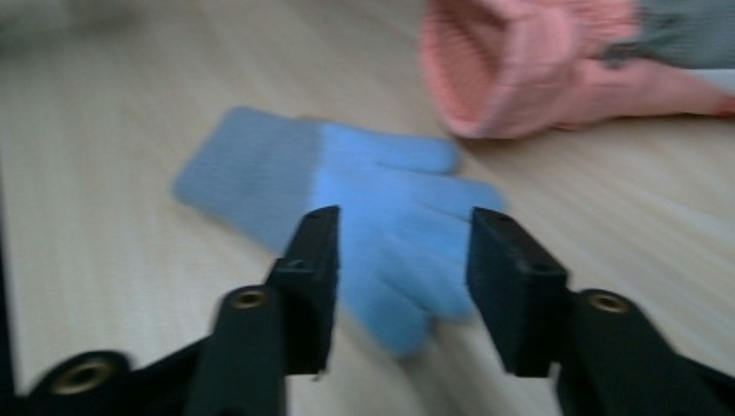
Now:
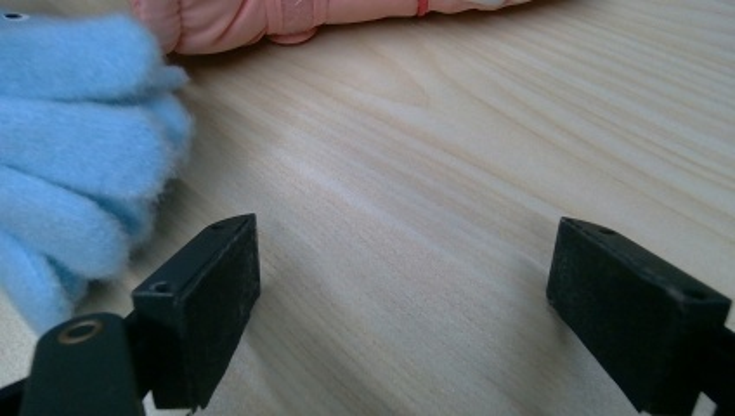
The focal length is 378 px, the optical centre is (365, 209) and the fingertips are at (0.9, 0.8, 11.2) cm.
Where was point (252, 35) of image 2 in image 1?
[551, 124]
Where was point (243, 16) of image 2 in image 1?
[557, 112]
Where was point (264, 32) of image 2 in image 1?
[561, 121]
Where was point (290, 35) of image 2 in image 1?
[581, 123]
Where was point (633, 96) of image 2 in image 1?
out of view
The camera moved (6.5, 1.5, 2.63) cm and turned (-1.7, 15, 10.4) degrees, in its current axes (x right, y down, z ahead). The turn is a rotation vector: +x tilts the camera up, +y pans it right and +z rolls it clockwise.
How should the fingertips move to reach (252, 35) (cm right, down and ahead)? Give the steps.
Same point in image 1: (551, 124)
Lens distortion: small
With the camera's turn undone = (551, 124) rotated by (1.7, -15, -10.4) degrees = (424, 98)
Disparity in x = 424 − 252 = 172 px
Pixels from centre = 424 − 365 = 59 px
Depth = (focal length × move right − pixels from centre × move ahead) ÷ disparity = (378 × 6.5 − 59 × 2.63) ÷ 172 = (2457 − 155.17) ÷ 172 = 2301.83 ÷ 172 = 13.4 cm
Right of the camera = (x − centre x) × depth ÷ focal length = (252 − 365) × 13.4 ÷ 378 = -4.0 cm
Down from the camera = (y − centre y) × depth ÷ focal length = (35 − 209) × 13.4 ÷ 378 = -6.2 cm
Offset = (right, down, depth) − fingertips = (-4.0, -6.2, 13.4) − (0.9, 0.8, 11.2) = (-4.9, -7.0, 2.2) cm
If I closed now, would that point be between the fingertips? no
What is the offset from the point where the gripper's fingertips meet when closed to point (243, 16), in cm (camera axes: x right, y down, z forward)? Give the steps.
Same point in image 1: (557, 112)
Lens distortion: small
With the camera's turn undone = (557, 112) rotated by (1.7, -15, -10.4) degrees = (427, 86)
Disparity in x = 427 − 243 = 184 px
Pixels from centre = 427 − 365 = 62 px
Depth = (focal length × move right − pixels from centre × move ahead) ÷ disparity = (378 × 6.5 − 62 × 2.63) ÷ 184 = (2457 − 163.06) ÷ 184 = 2293.94 ÷ 184 = 12.5 cm
Right of the camera = (x − centre x) × depth ÷ focal length = (243 − 365) × 12.5 ÷ 378 = -4.0 cm
Down from the camera = (y − centre y) × depth ÷ focal length = (16 − 209) × 12.5 ÷ 378 = -6.4 cm
Offset = (right, down, depth) − fingertips = (-4.0, -6.4, 12.5) − (0.9, 0.8, 11.2) = (-4.9, -7.2, 1.3) cm
If I closed now, would that point be between the fingertips? no
